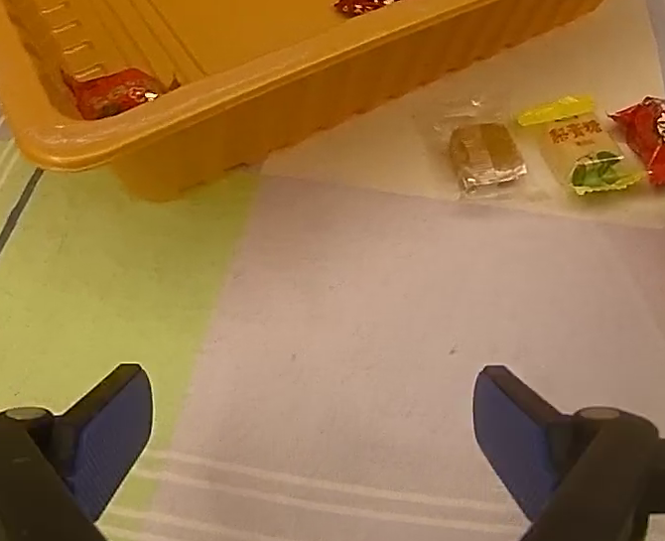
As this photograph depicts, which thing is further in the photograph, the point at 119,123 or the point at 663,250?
the point at 663,250

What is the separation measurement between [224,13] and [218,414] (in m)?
0.17

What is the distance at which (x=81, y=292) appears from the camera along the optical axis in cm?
21.7

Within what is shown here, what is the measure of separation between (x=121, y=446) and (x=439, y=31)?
167mm

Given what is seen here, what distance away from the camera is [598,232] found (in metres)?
0.23

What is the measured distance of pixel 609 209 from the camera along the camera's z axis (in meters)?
0.24

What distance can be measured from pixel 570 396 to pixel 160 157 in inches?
5.34

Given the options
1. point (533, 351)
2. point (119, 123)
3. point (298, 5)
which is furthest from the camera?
point (298, 5)

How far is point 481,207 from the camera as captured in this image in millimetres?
238

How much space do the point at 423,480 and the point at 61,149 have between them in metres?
0.12

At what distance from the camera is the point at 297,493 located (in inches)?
7.39

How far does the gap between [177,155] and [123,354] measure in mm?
60

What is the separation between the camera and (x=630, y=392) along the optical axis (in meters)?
0.20

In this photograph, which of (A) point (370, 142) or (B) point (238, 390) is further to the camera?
(A) point (370, 142)

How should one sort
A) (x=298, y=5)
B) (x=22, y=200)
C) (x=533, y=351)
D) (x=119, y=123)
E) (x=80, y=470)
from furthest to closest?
(x=298, y=5) → (x=22, y=200) → (x=533, y=351) → (x=119, y=123) → (x=80, y=470)

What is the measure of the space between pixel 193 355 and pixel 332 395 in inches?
1.61

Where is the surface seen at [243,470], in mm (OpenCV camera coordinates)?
(-23, 53, 191)

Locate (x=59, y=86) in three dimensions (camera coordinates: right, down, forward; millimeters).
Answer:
(-82, -54, 207)

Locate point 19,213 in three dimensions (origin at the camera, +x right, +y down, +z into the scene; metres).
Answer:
(-0.104, -0.017, 0.231)

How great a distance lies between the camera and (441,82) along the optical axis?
0.876ft

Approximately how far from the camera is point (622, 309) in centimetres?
21.9

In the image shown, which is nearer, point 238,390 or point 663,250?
point 238,390

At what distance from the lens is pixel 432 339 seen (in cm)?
21.2
